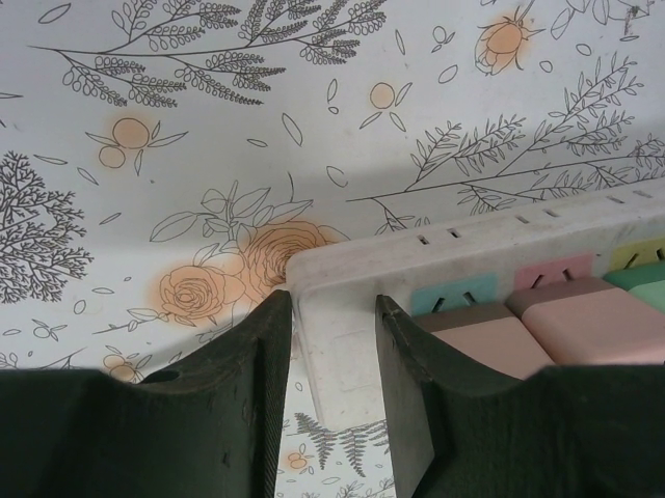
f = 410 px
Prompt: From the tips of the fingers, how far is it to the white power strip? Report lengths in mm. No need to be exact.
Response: 9

